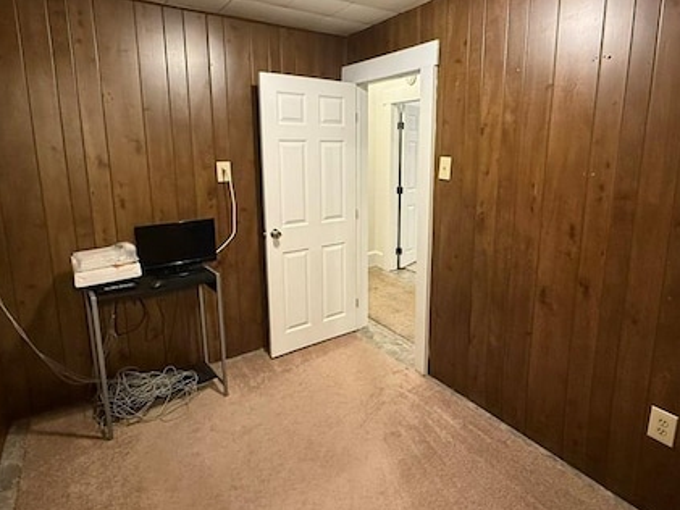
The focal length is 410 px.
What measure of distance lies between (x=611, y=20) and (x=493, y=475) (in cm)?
197

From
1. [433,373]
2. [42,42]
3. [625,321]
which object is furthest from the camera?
[433,373]

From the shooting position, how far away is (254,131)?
2734 millimetres

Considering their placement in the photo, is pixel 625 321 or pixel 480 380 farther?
pixel 480 380

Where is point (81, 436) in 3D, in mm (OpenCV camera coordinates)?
(-1298, 906, 2293)

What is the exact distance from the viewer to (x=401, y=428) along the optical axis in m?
2.20

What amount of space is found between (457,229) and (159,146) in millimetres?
1815

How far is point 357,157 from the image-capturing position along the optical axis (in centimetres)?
297

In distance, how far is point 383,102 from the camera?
4290 millimetres

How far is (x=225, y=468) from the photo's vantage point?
2.01m

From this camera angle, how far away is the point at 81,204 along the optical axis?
2342mm

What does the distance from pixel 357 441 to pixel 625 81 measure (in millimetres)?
1992

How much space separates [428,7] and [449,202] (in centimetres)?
112

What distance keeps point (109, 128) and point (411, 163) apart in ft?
10.3

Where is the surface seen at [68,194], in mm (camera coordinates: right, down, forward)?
(-1441, -342, 2300)

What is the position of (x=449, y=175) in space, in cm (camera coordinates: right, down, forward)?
(63, -46, 224)

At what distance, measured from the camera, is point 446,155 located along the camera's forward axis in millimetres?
2231

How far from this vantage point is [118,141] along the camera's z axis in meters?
2.35

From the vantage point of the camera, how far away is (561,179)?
5.55 ft

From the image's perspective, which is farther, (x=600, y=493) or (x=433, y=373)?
(x=433, y=373)

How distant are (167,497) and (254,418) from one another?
549mm

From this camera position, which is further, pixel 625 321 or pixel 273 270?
pixel 273 270

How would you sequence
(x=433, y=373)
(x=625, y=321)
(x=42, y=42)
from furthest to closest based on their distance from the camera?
1. (x=433, y=373)
2. (x=42, y=42)
3. (x=625, y=321)
